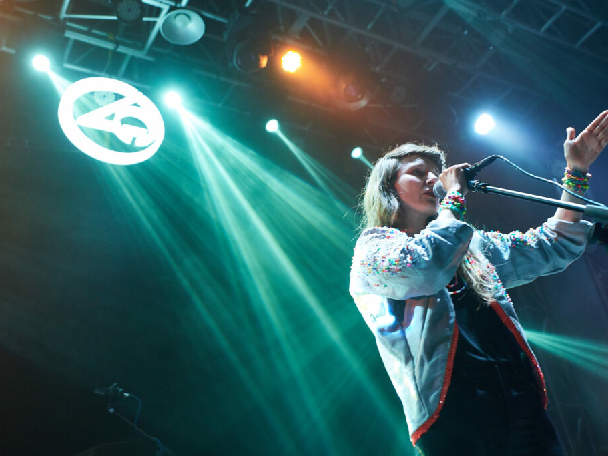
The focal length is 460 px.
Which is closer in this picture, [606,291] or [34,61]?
[34,61]

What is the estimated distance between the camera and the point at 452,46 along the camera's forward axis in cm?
535

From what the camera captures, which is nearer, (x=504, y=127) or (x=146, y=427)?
(x=146, y=427)

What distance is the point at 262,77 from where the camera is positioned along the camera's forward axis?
5253mm

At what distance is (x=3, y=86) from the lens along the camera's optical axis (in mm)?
4813

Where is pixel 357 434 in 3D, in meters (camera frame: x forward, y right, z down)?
(5.33, 0.62, 2.41)

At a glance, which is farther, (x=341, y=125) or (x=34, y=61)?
(x=341, y=125)

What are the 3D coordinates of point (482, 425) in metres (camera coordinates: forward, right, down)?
(1.34, 0.53, 0.58)

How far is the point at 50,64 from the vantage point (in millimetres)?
4590

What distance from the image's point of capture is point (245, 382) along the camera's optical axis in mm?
5029

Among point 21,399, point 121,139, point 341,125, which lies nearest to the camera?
point 21,399

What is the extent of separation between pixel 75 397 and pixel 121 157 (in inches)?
95.3

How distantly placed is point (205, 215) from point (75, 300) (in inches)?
66.1

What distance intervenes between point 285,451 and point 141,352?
186 centimetres

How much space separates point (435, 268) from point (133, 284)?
13.9ft

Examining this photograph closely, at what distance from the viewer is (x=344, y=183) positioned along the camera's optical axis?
21.6ft

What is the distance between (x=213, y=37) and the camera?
16.3 feet

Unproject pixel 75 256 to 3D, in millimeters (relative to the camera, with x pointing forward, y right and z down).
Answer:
(4869, -2399, 302)

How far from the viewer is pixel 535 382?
1.47 m

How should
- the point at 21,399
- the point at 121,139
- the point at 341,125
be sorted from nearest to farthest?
the point at 21,399 → the point at 121,139 → the point at 341,125

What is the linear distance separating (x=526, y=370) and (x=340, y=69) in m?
4.57

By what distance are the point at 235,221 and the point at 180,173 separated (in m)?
0.88

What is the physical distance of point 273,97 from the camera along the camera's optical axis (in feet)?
18.1
